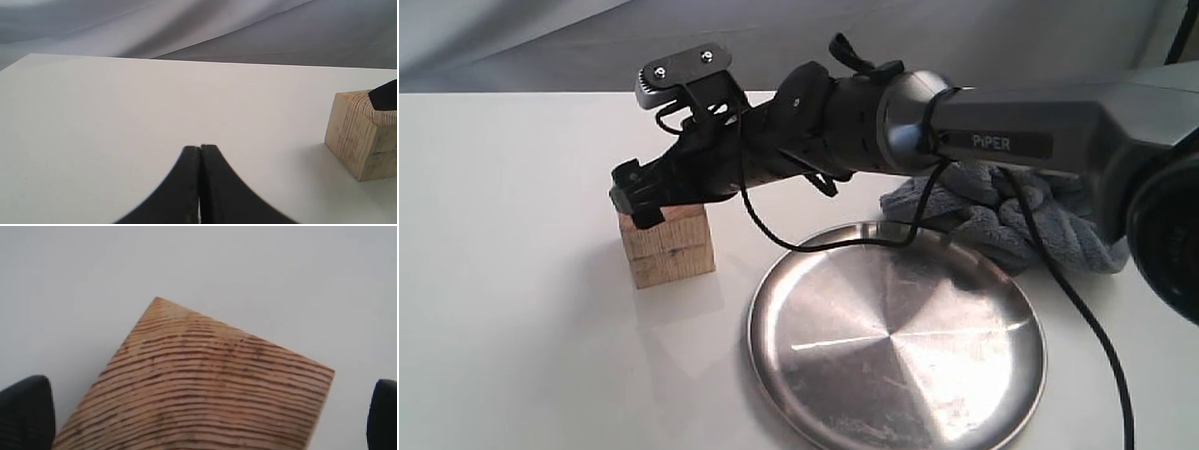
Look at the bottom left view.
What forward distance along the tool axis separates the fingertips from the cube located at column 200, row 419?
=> 1.2 centimetres
